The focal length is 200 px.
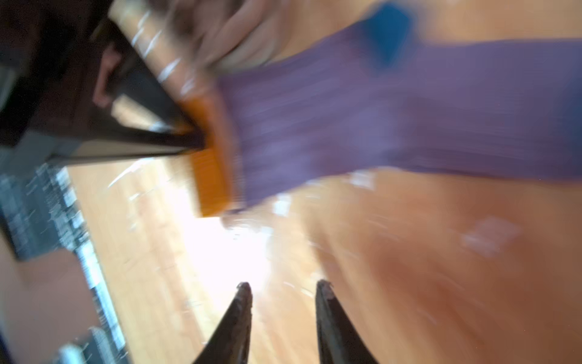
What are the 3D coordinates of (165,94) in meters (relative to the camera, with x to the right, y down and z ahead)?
(-0.077, -0.050, 0.132)

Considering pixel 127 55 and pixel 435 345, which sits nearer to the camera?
pixel 127 55

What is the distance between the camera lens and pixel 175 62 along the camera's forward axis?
177 millimetres

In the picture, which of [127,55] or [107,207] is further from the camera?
[107,207]

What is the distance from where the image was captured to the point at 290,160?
160mm

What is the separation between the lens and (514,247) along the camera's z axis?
0.452 feet

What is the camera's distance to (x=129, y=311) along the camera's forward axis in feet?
0.575

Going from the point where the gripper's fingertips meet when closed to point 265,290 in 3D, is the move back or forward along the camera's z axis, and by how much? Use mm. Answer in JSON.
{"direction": "forward", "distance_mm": 65}

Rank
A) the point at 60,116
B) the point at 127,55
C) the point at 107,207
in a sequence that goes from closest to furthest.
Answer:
1. the point at 60,116
2. the point at 127,55
3. the point at 107,207

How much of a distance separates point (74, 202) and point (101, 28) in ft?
0.572

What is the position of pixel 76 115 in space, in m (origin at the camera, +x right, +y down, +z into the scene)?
(-0.082, -0.023, 0.080)

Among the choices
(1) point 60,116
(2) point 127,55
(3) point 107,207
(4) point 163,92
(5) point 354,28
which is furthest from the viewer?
(3) point 107,207

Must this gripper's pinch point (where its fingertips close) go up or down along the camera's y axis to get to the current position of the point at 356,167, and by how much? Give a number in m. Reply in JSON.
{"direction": "up", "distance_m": 0.057}

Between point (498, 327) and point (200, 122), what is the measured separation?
247mm

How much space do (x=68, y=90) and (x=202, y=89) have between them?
0.103m

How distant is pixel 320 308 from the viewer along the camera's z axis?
0.084 metres

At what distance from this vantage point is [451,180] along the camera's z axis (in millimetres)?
145

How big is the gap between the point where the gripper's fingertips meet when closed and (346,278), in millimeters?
77

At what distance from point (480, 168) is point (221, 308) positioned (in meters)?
0.216

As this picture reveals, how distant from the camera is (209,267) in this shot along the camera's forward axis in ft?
0.547

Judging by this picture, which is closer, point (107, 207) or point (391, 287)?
point (391, 287)

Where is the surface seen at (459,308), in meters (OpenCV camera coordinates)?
(0.122, 0.086, 0.141)

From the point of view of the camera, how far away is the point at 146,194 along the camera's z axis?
177mm

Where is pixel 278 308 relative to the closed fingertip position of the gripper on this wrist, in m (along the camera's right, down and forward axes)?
(-0.004, 0.045, 0.063)

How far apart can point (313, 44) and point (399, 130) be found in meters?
0.091

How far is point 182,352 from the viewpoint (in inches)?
6.60

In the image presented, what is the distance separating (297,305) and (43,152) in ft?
0.553
